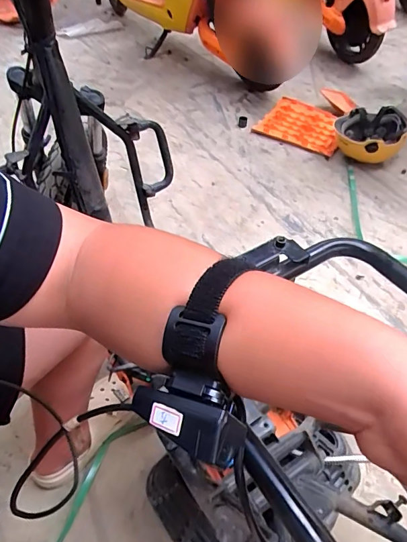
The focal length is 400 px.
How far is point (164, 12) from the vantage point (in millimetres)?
1689

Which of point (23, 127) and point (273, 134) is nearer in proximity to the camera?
point (23, 127)

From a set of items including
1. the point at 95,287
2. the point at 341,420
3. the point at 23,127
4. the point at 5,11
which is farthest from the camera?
the point at 5,11

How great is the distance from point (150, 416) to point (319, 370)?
0.363ft

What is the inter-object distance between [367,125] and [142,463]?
1.342m

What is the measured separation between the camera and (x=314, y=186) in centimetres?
142.2

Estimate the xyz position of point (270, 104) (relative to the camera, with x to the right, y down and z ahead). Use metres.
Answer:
(0.275, -0.687, 1.652)

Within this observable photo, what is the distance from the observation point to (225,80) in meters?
1.747

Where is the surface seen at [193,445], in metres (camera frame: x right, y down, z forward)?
(-0.006, 0.099, 0.227)

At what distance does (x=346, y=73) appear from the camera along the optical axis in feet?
6.029

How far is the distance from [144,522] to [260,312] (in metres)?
0.721

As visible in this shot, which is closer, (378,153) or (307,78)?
(378,153)

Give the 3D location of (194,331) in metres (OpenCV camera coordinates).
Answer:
(-0.005, 0.035, 0.233)

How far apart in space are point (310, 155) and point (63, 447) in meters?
1.231

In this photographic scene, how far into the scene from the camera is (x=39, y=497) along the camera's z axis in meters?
0.775

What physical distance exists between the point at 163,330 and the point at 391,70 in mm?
2006

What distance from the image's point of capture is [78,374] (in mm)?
619

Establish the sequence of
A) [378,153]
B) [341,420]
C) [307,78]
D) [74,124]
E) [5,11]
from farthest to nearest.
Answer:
[5,11], [307,78], [378,153], [74,124], [341,420]

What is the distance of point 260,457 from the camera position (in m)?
0.252

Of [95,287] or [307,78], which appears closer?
[95,287]

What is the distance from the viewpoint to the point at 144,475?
2.654ft

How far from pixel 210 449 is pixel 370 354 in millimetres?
102

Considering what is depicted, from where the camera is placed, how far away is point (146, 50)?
184.1 centimetres
